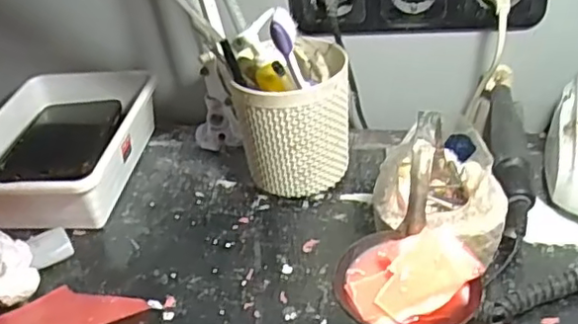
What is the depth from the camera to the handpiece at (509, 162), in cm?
48.4
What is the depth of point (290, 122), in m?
0.476
